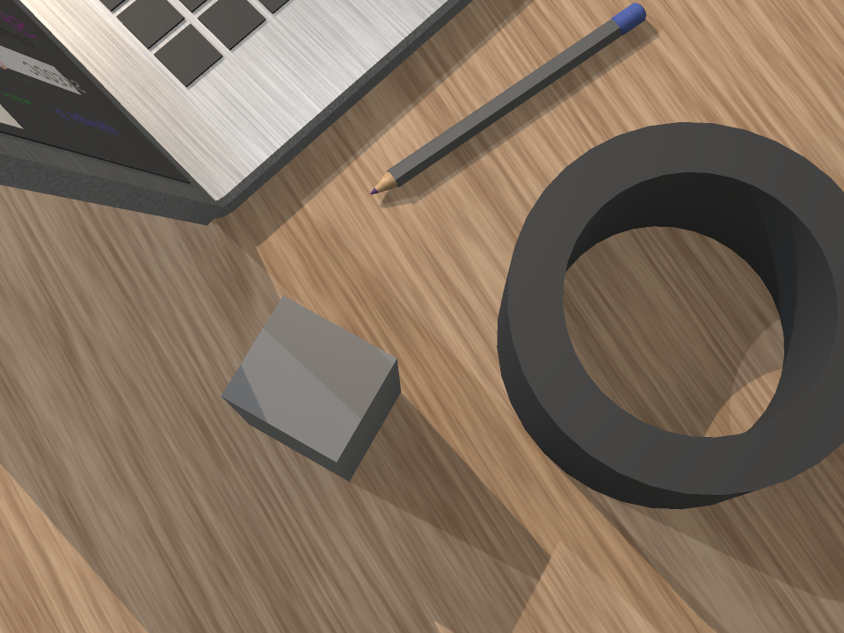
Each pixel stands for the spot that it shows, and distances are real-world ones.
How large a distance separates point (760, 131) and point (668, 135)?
0.222 feet

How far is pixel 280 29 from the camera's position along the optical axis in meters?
0.370

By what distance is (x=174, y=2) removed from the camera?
0.373 meters

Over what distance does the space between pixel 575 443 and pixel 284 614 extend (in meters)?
0.105

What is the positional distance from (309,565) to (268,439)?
4.1cm

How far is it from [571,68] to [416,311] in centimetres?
9.8

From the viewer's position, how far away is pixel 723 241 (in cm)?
36.3

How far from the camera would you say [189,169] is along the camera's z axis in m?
0.358

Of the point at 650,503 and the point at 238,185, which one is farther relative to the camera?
the point at 238,185

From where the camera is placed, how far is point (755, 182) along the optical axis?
0.319 m

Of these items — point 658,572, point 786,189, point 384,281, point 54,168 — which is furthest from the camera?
point 384,281

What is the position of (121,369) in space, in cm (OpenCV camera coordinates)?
(-9.5, 1.7, 35.6)

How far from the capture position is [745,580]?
33.9cm

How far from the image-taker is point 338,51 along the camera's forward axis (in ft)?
1.209

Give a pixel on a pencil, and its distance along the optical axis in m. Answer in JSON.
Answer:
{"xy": [512, 98], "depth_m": 0.371}

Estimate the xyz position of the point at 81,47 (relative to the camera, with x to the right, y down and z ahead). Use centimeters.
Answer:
(-11.2, -8.9, 36.9)

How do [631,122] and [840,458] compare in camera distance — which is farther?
[631,122]

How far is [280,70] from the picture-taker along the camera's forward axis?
36.7 cm
